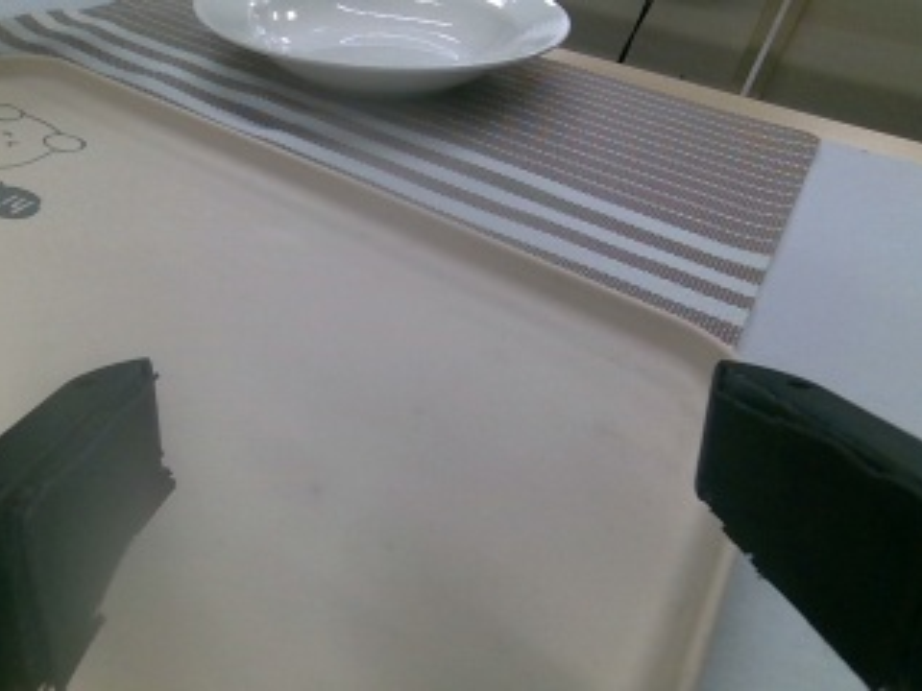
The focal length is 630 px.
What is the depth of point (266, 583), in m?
0.14
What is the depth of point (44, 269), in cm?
21.0
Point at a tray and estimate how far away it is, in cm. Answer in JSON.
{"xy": [266, 358], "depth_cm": 18.5}
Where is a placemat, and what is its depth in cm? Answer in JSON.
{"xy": [629, 188], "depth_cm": 27.4}
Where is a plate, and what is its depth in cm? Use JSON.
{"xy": [381, 38], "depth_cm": 38.8}
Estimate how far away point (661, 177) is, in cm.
28.3
